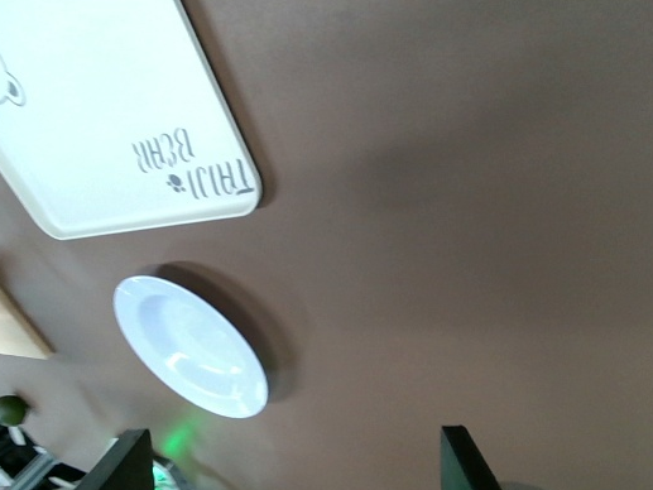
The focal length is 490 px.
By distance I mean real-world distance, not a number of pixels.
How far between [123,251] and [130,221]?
71 millimetres

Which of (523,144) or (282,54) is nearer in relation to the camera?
(523,144)

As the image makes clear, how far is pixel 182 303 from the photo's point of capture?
558mm

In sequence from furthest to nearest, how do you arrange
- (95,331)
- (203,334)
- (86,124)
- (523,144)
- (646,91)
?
(95,331) > (203,334) > (86,124) > (523,144) > (646,91)

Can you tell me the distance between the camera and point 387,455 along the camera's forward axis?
560 mm

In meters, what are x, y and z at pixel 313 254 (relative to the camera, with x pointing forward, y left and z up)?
(0.437, 0.011, -0.009)

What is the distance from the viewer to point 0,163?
1.913ft

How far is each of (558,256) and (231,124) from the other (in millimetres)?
261

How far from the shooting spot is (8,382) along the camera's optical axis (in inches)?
46.91

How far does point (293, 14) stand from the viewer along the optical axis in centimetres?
32.3

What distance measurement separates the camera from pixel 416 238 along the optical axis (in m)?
0.373

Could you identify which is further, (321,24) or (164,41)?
(164,41)

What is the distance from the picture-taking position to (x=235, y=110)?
38.9 cm

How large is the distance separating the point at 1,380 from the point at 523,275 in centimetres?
134.3

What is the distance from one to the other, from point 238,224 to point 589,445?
1.192 feet

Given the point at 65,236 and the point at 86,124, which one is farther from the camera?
the point at 65,236

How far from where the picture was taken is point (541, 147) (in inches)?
11.55

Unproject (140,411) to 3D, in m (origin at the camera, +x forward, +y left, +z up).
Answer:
(0.861, 0.330, -0.295)

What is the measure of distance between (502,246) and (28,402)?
4.223 ft

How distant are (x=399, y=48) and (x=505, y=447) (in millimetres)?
369

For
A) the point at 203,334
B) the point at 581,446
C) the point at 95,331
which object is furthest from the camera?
the point at 95,331

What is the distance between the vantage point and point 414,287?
401mm

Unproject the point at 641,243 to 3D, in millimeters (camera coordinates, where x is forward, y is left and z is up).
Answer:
(296, -193, 1)
